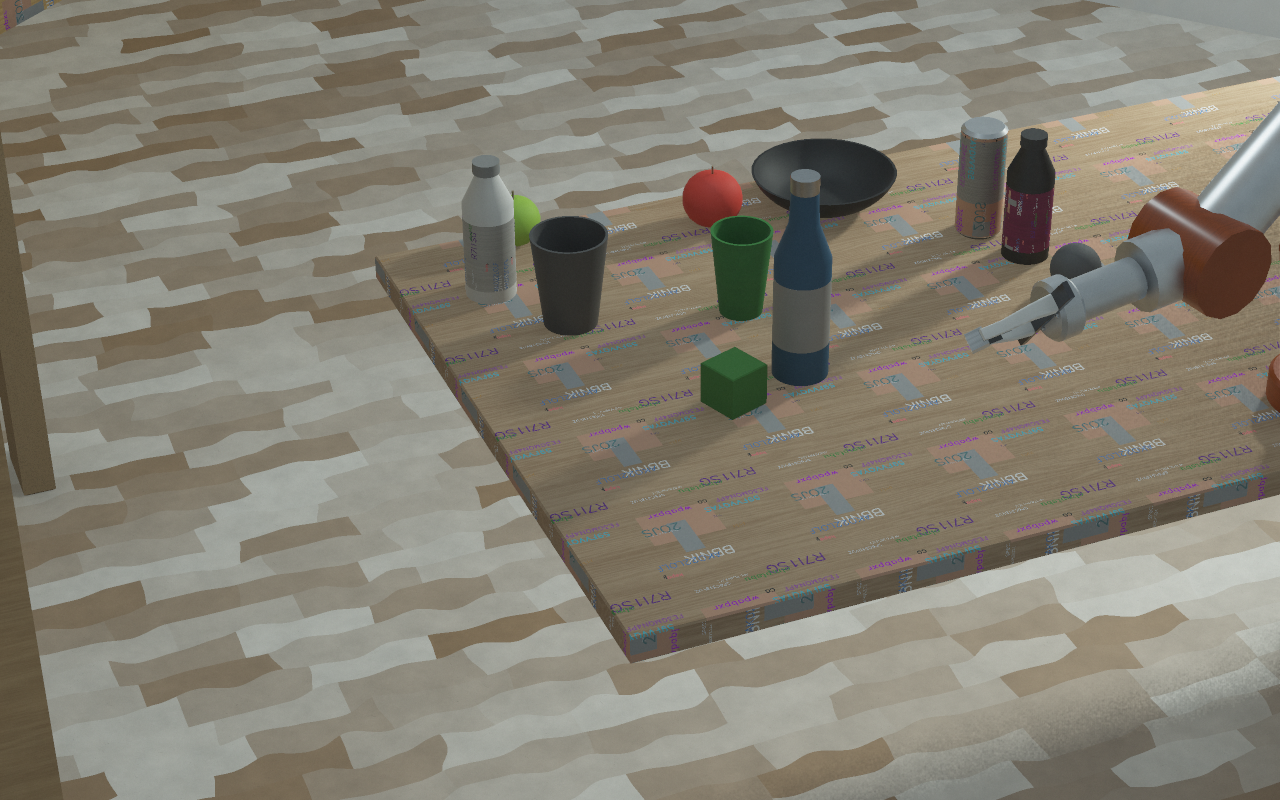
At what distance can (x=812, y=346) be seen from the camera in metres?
2.67

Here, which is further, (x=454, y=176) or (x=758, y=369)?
(x=454, y=176)

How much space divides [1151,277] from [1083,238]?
59.5 cm

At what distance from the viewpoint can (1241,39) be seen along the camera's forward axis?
5544 mm

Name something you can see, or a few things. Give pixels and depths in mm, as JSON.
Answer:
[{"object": "bottle", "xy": [1029, 201], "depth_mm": 2862}]

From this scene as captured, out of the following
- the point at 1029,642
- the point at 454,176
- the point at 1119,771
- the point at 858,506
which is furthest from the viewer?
the point at 454,176

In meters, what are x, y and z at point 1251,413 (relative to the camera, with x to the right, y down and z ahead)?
(0.627, 0.014, 2.640)

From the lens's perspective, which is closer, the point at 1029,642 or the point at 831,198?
the point at 831,198

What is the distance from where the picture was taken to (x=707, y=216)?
116.22 inches

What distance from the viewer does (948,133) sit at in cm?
517.3

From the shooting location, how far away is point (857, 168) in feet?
10.07

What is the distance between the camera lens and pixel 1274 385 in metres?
2.63

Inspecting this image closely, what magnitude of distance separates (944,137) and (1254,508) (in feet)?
4.44

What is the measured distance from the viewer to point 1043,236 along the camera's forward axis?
289.2 centimetres

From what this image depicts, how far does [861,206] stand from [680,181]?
2.06 m

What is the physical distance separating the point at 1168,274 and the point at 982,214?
588mm

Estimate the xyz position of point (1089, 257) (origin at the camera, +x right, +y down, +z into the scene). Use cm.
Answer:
(49.1, -15.6, 281.6)

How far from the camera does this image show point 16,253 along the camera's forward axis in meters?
3.89
